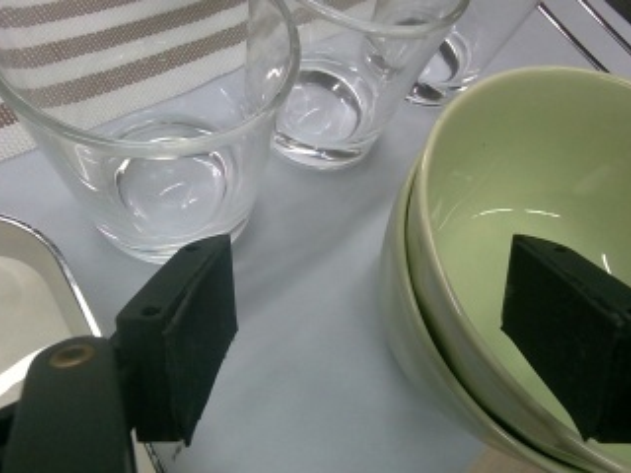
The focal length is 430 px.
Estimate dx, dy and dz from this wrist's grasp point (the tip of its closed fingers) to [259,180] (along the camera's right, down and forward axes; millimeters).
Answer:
(-33, -26, 36)

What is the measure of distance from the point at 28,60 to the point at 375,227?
13.9 cm

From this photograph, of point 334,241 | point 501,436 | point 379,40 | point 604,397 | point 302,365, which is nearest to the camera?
point 604,397

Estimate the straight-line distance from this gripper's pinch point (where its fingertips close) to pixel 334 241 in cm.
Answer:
7.5

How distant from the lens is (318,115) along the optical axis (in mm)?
180

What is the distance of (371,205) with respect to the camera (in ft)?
0.652

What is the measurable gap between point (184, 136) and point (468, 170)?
4.75 inches

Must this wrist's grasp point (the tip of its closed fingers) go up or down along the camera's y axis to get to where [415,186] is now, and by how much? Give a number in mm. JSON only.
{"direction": "up", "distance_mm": 19}

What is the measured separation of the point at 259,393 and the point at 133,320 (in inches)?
3.90

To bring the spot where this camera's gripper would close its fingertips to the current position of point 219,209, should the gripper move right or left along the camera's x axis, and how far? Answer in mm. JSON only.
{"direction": "left", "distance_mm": 46}

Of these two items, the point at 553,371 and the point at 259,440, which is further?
the point at 259,440

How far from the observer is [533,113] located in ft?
0.477

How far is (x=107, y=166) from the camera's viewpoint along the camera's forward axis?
3.95 inches

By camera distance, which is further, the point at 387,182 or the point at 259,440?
the point at 387,182

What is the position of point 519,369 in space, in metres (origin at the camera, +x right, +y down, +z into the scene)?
(0.076, 0.050, 0.157)

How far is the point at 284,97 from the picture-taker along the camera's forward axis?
10.6 cm

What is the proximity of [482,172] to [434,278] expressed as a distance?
2.98 inches

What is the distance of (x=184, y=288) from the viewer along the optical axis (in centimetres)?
7.5

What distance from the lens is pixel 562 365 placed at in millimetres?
79

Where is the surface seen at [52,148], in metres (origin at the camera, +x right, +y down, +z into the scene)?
(-0.061, -0.020, 0.099)

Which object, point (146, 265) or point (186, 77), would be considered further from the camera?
point (186, 77)

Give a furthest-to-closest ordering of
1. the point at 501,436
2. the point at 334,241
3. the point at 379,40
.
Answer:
the point at 334,241, the point at 379,40, the point at 501,436

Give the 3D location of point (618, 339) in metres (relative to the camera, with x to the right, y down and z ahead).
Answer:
(0.047, 0.016, 0.064)

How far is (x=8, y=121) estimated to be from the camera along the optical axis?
0.577 feet

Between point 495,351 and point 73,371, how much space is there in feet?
0.471

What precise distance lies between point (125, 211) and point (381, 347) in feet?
0.353

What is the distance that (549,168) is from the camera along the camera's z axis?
161mm
